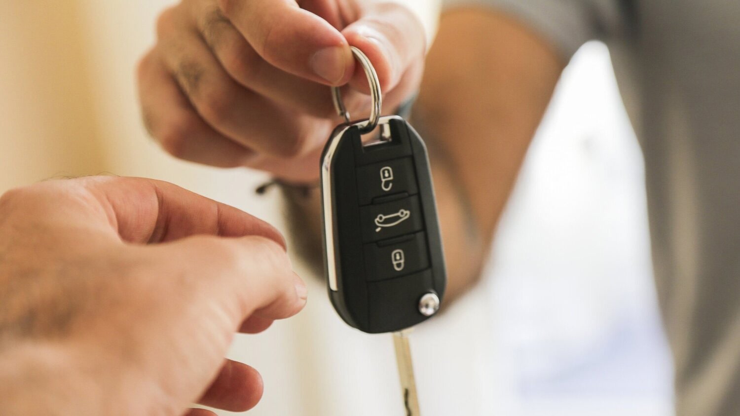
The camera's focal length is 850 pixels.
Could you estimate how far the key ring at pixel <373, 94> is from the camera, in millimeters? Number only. 272
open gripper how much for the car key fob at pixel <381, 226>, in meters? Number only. 0.037
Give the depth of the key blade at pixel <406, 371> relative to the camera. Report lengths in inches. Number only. 11.2
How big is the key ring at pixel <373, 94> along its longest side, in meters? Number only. 0.027
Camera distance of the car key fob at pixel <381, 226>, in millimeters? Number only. 274
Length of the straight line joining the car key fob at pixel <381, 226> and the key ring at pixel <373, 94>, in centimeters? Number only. 4.2
